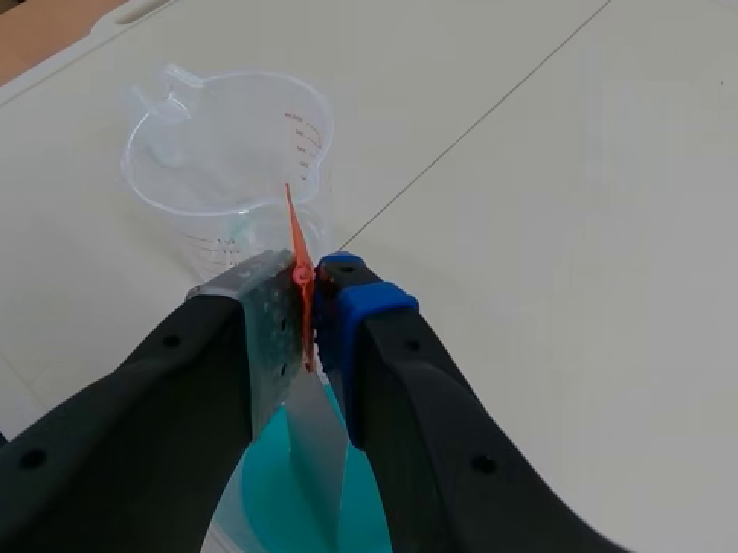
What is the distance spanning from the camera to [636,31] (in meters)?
0.418

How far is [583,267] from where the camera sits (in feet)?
1.061

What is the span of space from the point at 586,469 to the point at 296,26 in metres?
0.349

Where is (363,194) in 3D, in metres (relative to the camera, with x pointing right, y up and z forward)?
(-0.003, 0.049, 0.352)

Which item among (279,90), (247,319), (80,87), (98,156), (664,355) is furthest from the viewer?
(80,87)

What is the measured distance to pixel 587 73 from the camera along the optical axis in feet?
1.307

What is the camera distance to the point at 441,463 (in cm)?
6.6

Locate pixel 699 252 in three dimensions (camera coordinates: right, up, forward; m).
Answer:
(0.181, 0.013, 0.326)

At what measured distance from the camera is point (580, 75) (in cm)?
39.8

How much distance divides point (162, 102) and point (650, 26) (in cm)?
34.5

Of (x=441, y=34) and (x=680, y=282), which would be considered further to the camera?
(x=441, y=34)

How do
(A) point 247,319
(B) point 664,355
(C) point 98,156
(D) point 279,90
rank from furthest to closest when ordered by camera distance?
(C) point 98,156, (B) point 664,355, (D) point 279,90, (A) point 247,319

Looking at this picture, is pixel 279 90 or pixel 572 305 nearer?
pixel 279 90

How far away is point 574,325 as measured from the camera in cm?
30.6

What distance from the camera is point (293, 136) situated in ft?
0.905

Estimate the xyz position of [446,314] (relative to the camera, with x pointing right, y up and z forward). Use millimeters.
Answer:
(40, -20, 311)

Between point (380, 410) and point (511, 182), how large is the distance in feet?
0.932

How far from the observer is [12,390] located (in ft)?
0.963

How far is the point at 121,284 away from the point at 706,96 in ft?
1.249

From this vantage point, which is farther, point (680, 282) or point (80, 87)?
point (80, 87)

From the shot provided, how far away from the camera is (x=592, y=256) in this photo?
32.6 centimetres

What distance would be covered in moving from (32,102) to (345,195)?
0.228 meters

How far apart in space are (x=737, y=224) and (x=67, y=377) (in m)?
0.369
